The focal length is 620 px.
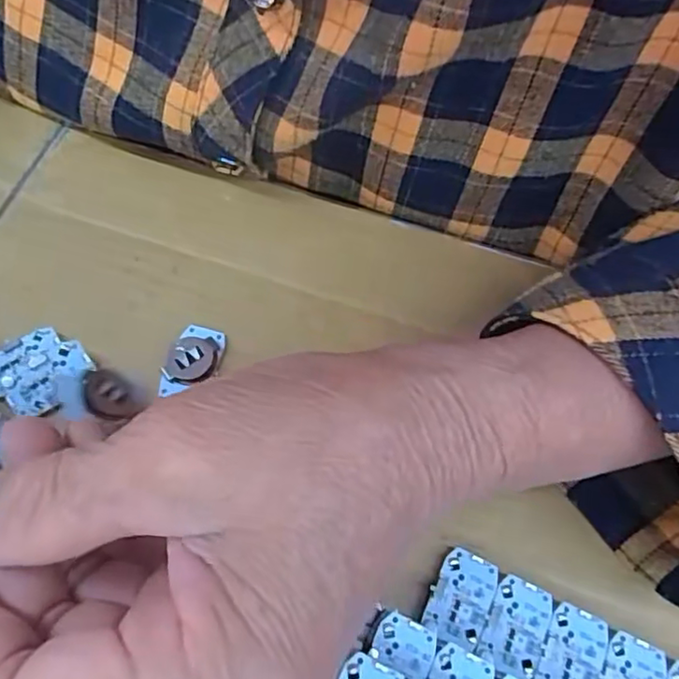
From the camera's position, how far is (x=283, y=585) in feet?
0.379

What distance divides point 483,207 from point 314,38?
89mm

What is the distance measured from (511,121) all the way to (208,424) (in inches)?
6.07

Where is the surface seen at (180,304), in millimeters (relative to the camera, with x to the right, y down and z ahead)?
(-61, -14, 239)

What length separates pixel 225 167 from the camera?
0.255 m

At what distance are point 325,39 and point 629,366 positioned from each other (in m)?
0.144

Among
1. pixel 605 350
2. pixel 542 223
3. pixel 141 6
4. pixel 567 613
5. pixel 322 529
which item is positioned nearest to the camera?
pixel 322 529

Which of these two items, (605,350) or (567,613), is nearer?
(605,350)

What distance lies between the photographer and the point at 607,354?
6.13 inches

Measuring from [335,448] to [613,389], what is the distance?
0.245 feet

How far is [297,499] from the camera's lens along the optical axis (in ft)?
0.398

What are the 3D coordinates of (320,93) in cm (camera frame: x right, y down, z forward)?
(-0.6, -8.3, 20.9)

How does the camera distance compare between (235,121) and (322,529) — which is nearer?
(322,529)

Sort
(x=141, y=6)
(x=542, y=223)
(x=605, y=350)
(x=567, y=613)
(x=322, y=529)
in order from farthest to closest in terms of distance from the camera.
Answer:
(x=542, y=223) → (x=141, y=6) → (x=567, y=613) → (x=605, y=350) → (x=322, y=529)

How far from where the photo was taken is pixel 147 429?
0.125m

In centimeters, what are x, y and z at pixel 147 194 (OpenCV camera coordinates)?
(-8.1, -6.1, 26.1)

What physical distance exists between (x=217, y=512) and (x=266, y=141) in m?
0.155

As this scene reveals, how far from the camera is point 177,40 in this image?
0.224 meters

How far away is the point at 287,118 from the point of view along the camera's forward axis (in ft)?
0.726

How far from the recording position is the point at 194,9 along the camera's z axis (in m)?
0.220

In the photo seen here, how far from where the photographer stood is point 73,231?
253 millimetres

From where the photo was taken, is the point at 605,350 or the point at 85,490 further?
the point at 605,350

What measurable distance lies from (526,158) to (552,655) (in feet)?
0.537
